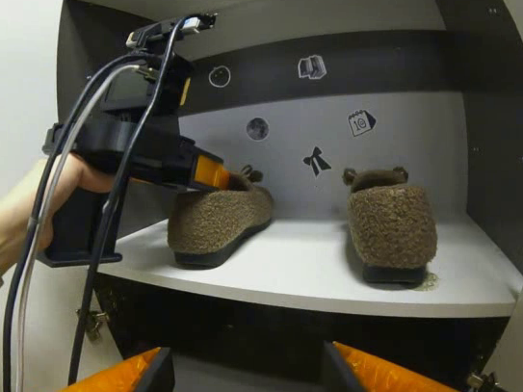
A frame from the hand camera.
**Ranking the point at (382,219) and the point at (360,7) by distance from the camera, which comes out farther?**
The point at (360,7)

**depth from camera for the point at (433,183)
Report lengths in cm.**
41.4 centimeters

**What distance is the point at (32,82) from the camera at (cm)?**
27.6 centimeters

**How much more depth does the point at (182,115) have than the point at (486,270) (cm)?**
33.5 centimeters

**How far is the point at (32,82) located from the point at (182,115) (cm)?**
30.6 centimeters

**How far does the camera sit from the point at (262,211) (cm)?**
39.8 centimeters

**Taking depth into account, what's the distance between the point at (262,211) and the point at (486,270) (cm)?**
27.8 centimeters

